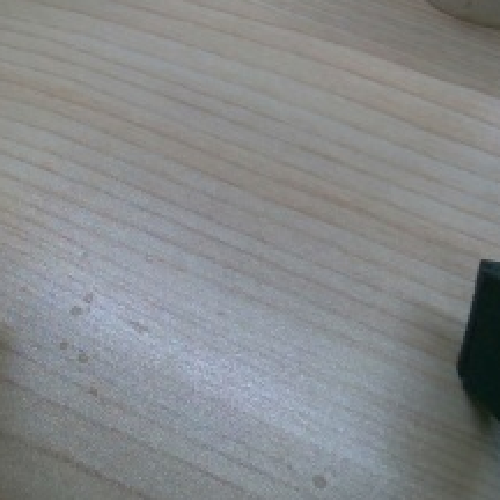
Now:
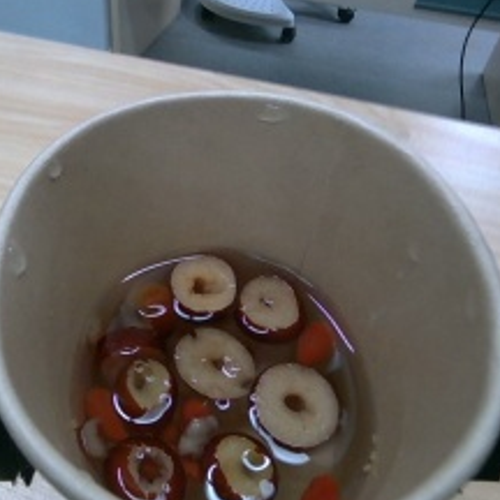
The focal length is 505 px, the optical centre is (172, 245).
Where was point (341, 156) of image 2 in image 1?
out of view
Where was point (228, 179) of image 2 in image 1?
out of view
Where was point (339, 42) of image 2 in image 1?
out of view
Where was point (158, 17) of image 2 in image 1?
out of view
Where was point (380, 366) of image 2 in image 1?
out of view
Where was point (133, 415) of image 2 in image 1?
out of view
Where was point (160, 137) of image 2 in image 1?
out of view
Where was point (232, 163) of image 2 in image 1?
out of view
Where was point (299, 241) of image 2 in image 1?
out of view
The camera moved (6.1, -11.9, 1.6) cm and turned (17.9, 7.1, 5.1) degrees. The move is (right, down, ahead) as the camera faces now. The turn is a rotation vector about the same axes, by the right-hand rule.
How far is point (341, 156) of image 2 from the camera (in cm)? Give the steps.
Same point in image 1: out of view, so can't triangulate
Estimated depth ~ 9.6 cm
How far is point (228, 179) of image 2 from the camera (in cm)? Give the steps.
Same point in image 1: out of view, so can't triangulate
Estimated depth ~ 11.6 cm
